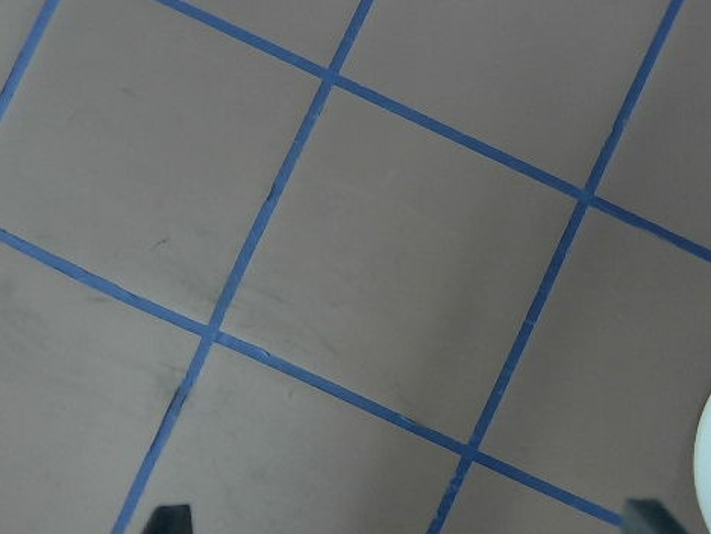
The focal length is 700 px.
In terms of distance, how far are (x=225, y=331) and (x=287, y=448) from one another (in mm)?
111

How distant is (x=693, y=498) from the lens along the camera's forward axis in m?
0.60

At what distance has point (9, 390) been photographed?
1.917 feet

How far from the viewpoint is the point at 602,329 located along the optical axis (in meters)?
0.60

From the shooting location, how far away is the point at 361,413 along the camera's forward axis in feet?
1.94

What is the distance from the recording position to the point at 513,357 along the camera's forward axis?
0.59 m

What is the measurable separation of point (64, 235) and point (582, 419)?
1.521ft

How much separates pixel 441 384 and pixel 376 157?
20.0 centimetres

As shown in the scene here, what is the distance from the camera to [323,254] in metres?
0.59

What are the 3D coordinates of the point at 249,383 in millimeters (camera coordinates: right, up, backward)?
(-89, -97, -589)

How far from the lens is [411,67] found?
595 millimetres

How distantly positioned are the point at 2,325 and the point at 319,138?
0.31 metres

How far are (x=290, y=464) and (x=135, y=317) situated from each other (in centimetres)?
17.9

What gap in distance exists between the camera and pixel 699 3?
601 mm

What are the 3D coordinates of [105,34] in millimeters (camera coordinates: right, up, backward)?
(-211, 197, -589)

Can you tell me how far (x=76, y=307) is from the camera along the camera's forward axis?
58.6cm

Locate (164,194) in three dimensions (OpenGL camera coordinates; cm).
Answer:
(-16.1, 6.1, -58.9)

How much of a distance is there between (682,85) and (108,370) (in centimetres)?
54.4
